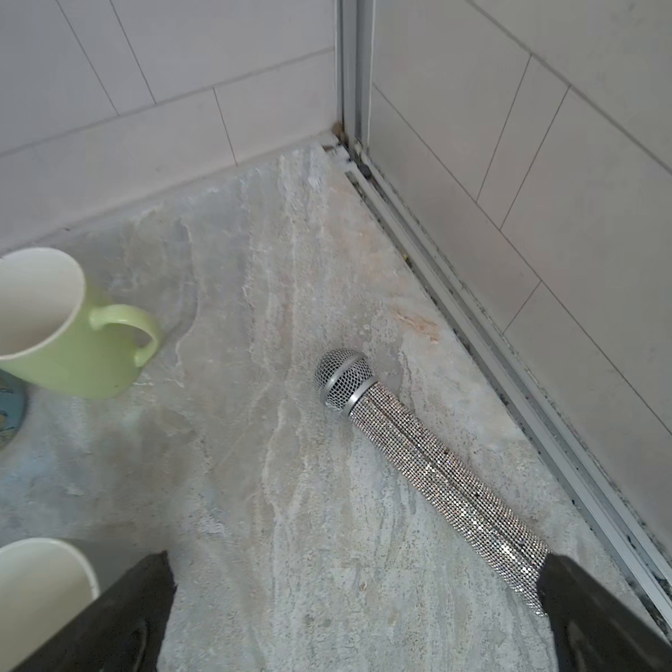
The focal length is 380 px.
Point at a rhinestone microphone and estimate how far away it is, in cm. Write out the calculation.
Pixel: (351, 390)
Edges: (422, 494), (457, 459)
Size in the image = √((457 - 422)² + (494 - 459)²) = 49 px
True size ≈ 3.5 cm
Distance from the camera = focal length × true size / size in the image = 380 × 3.5 / 49 = 27.1 cm
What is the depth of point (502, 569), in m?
0.269
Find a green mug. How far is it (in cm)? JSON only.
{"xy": [34, 320], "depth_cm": 28.8}
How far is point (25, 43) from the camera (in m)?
0.311
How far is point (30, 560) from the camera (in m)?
0.210
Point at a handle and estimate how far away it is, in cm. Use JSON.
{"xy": [116, 313], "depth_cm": 26.2}
